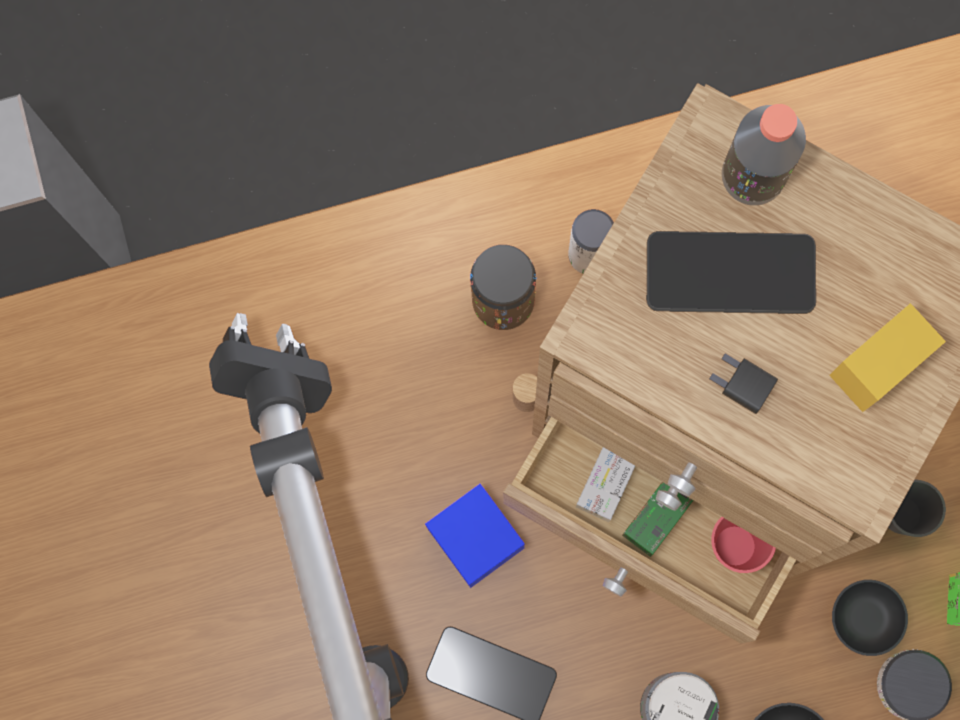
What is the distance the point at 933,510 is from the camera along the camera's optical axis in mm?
2228

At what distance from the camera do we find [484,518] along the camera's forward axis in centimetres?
220.7

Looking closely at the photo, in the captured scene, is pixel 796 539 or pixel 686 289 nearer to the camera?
pixel 686 289

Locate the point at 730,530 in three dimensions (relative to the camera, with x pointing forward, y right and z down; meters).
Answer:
(2.111, 0.288, 0.196)

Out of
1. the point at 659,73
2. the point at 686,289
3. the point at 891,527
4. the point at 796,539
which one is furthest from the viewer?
the point at 659,73

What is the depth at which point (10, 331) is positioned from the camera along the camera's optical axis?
7.667ft

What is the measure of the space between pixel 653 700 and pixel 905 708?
1.049 ft

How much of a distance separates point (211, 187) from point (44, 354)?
3.235 feet

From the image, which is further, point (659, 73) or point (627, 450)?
point (659, 73)

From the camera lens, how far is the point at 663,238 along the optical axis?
1720 mm

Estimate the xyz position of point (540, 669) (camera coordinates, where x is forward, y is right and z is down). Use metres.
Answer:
(2.244, 0.074, 0.379)

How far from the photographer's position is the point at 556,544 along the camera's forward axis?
89.72 inches

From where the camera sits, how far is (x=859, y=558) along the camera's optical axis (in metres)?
2.270

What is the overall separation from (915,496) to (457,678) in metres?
0.606

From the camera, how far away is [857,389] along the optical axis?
5.433 ft

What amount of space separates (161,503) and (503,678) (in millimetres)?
479

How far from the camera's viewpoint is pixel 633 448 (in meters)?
1.879

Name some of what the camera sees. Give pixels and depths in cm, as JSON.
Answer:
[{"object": "can", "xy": [587, 237], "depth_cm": 220.9}, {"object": "phone", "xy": [491, 674], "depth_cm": 224.4}]
